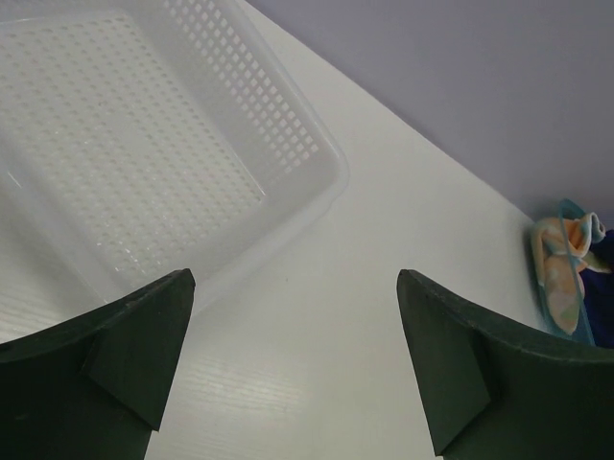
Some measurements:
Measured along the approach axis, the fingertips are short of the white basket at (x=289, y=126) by 25.6cm.
